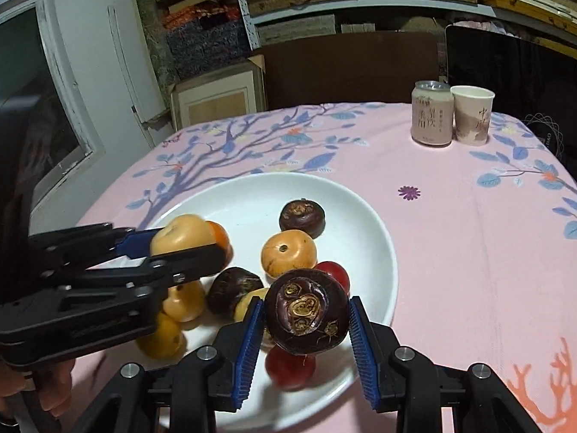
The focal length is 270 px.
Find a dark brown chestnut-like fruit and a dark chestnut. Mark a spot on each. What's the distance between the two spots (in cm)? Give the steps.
Dark brown chestnut-like fruit: pixel (306, 303), depth ≈ 11.0 cm
Dark chestnut: pixel (232, 282), depth ≈ 19.2 cm
Gap in the image plane ≈ 5.6 cm
Depth gap = 19.2 − 11.0 = 8.2 cm
Total distance = √(gap in the image plane² + depth gap²) = √(5.6² + 8.2²) = 9.9 cm
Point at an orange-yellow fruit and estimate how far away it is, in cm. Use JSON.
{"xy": [184, 303], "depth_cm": 18.1}
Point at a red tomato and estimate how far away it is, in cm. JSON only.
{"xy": [289, 371], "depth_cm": 13.6}
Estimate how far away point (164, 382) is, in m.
0.066
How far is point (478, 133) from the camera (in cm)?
31.7
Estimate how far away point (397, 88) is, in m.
1.013
